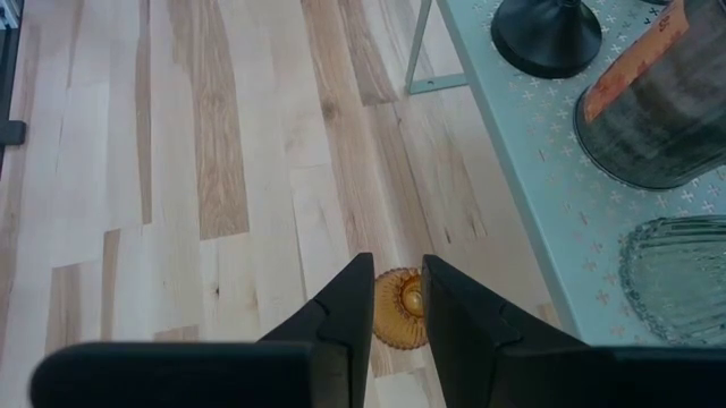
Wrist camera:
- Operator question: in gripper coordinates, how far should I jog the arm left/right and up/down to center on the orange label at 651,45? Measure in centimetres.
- 11.7 centimetres to the right, 6.5 centimetres up.
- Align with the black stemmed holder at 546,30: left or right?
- Right.
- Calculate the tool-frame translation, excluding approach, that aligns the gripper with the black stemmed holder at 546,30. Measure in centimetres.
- 9.7 centimetres to the right, 7.7 centimetres up.
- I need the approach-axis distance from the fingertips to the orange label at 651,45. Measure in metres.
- Around 0.081 metres.
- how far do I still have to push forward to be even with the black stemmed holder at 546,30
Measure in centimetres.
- Around 14.4 centimetres.
